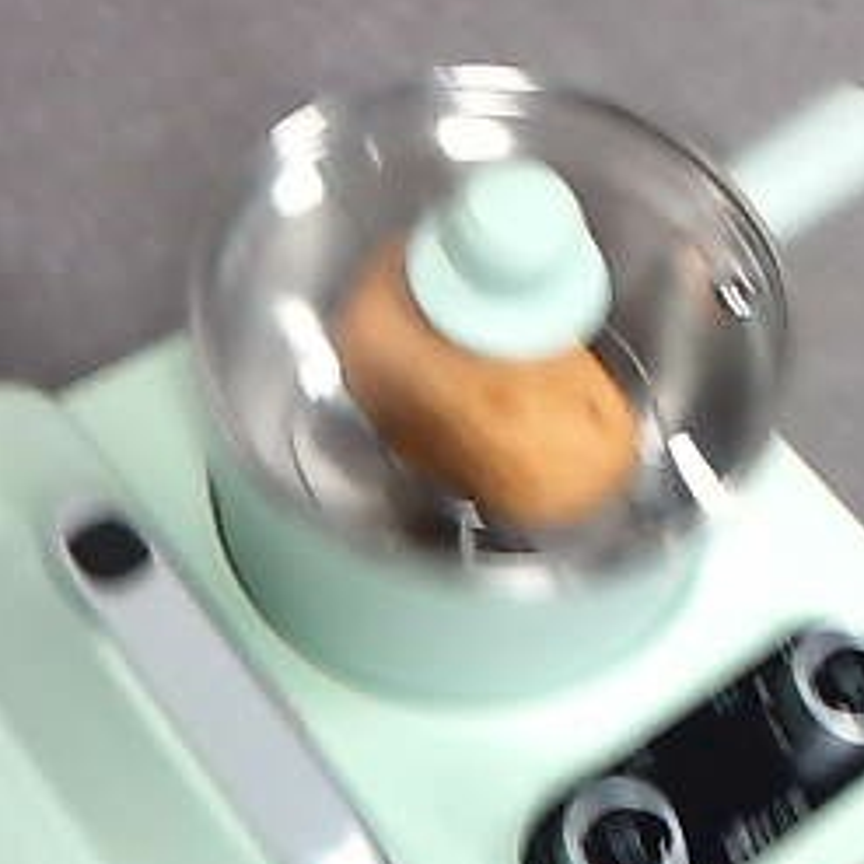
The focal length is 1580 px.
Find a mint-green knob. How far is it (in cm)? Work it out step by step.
Location: (508, 267)
Opposite edges: (465, 177), (541, 353)
Span in pixels = sqrt((541 - 465)^2 + (353 - 177)^2) = 192 px
Real span: about 4.6 cm
Distance from the camera = focal length * real span / span in pixels = 1580 * 4.6 / 192 = 37.9 cm
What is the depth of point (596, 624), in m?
0.412
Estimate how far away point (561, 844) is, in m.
0.424
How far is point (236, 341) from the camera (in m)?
0.407
